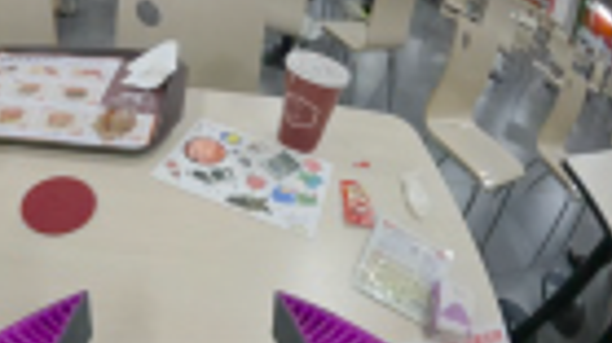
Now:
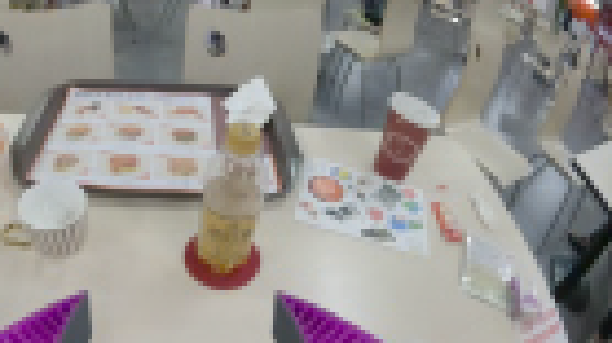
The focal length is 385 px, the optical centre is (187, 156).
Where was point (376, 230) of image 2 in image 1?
[249, 199]
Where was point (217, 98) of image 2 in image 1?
[125, 62]
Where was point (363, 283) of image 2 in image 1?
[204, 252]
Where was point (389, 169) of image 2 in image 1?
[290, 136]
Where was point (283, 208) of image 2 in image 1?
[144, 165]
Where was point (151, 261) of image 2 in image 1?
out of view
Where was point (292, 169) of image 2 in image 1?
[165, 126]
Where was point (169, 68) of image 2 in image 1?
hidden
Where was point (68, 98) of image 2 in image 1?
out of view
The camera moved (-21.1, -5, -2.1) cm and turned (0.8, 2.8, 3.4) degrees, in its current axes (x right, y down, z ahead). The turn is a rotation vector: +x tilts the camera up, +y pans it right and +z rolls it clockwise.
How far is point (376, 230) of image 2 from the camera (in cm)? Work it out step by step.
In image 1: (249, 199)
Lens distortion: too large to triangulate
Depth by eye ≈ 48.9 cm
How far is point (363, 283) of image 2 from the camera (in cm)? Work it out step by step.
In image 1: (204, 252)
Lens distortion: too large to triangulate
Depth by eye ≈ 42.0 cm
